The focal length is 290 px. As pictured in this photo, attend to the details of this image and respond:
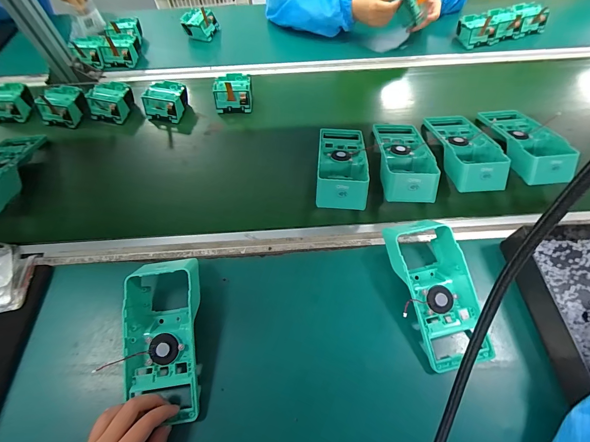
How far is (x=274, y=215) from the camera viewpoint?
79.3 centimetres

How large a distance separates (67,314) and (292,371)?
1.048ft

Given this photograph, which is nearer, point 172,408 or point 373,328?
point 172,408

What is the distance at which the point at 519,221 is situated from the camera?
44.7 centimetres

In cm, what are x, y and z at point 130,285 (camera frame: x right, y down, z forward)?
(-21.1, 8.3, 37.1)

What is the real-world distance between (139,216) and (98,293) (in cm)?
40.4

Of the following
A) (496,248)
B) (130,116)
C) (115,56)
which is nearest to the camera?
(496,248)

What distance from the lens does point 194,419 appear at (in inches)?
12.93

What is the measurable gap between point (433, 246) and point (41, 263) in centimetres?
57.9

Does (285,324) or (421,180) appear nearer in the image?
(285,324)

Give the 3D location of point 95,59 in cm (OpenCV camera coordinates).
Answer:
(-47.5, -38.5, 68.2)

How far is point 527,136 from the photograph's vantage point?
52.5 cm

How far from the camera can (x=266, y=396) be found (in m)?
0.360

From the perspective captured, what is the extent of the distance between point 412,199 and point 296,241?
0.194 m

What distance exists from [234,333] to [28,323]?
301 mm

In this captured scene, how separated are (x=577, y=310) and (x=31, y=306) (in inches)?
29.01

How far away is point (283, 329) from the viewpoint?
1.296 feet

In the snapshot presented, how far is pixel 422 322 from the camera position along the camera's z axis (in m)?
0.359

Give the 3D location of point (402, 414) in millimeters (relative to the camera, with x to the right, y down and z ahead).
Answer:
(126, 227, 343)

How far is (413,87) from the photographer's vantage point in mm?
1495

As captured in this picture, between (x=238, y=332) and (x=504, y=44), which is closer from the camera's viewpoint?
(x=238, y=332)

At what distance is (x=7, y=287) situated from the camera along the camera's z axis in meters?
0.392

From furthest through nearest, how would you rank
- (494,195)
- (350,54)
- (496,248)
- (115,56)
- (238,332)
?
1. (350,54)
2. (115,56)
3. (494,195)
4. (496,248)
5. (238,332)
